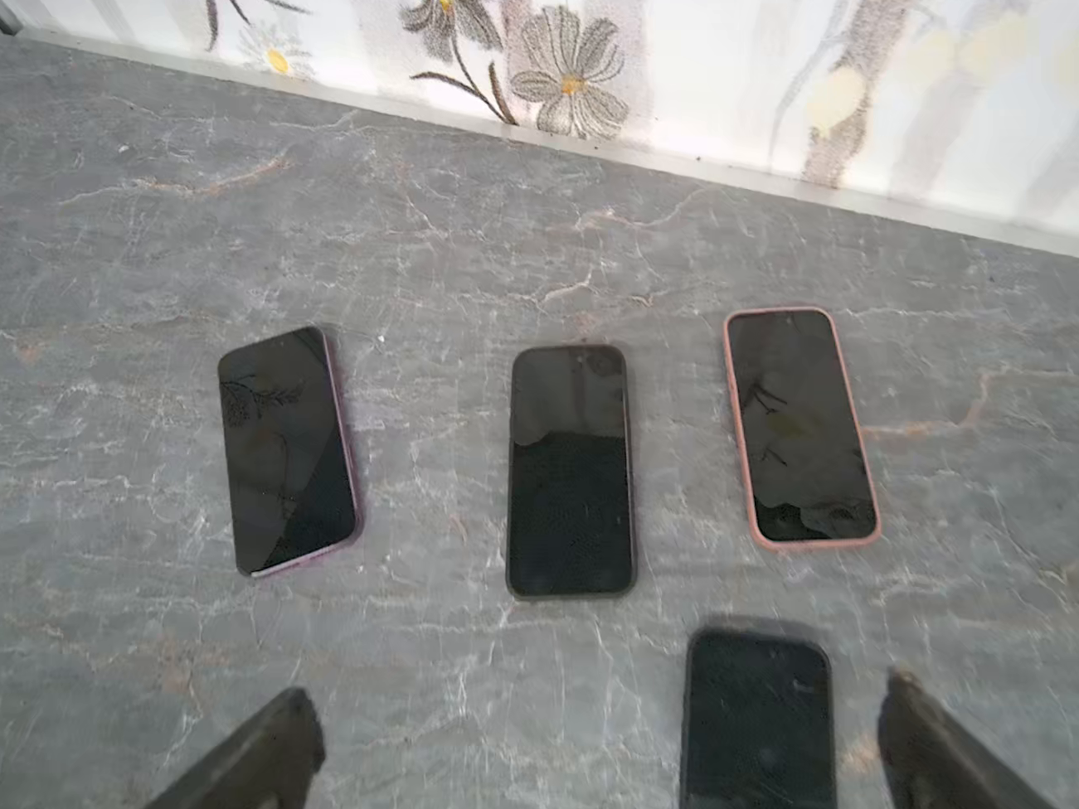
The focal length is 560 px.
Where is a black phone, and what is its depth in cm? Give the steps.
Position in the image: (755, 767)
Edges: (680, 771), (835, 771)
Size in pixels = 835 - 680 = 155 px
Physical size ≈ 7.5 cm
Distance from the camera = focal length * physical size / size in pixels = 560 * 7.5 / 155 = 27.1 cm
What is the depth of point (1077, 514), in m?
0.33
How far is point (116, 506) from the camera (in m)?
0.34
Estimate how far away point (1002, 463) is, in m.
0.35
